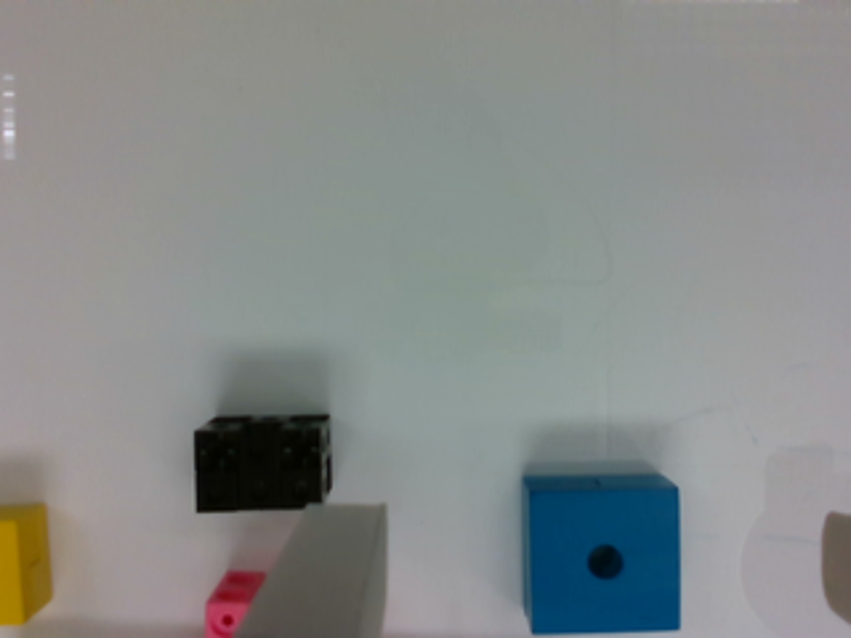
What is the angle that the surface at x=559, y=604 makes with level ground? approx. 1 deg
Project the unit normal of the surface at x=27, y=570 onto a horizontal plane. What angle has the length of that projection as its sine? approx. 88 deg
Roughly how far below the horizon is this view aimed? approx. 87 deg
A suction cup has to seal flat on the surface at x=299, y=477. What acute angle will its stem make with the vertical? approx. 6 deg
